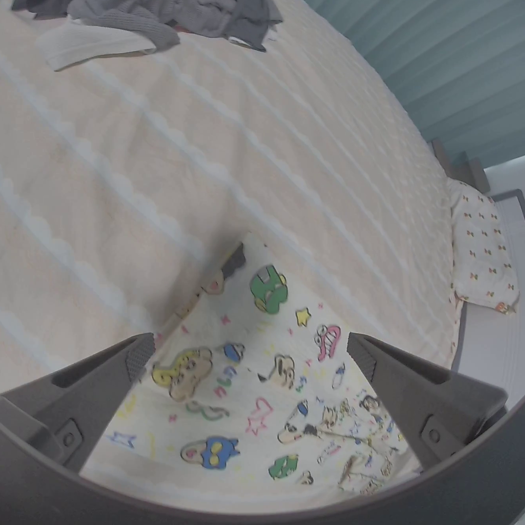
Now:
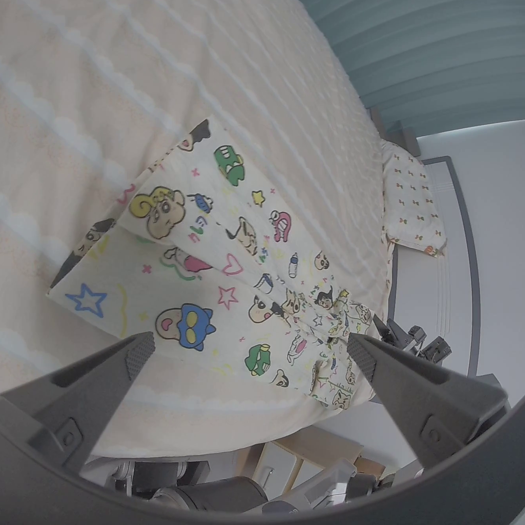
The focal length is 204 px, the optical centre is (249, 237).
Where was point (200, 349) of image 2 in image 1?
[222, 468]
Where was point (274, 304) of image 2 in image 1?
[308, 425]
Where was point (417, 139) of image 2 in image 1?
[485, 171]
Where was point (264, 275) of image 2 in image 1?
[299, 405]
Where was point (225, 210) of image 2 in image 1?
[258, 353]
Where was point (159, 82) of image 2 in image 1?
[186, 197]
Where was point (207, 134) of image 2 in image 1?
[242, 263]
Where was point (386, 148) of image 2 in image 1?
[453, 188]
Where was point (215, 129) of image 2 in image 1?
[252, 252]
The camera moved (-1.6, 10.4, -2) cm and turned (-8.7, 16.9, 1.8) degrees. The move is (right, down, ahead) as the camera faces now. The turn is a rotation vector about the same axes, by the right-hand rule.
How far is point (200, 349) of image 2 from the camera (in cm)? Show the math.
Match in image 1: (222, 468)
Lens distortion: too large to triangulate
Depth ≈ 17.3 cm
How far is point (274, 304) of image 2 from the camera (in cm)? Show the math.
Match in image 1: (308, 425)
Lens distortion: too large to triangulate
Depth ≈ 23.9 cm
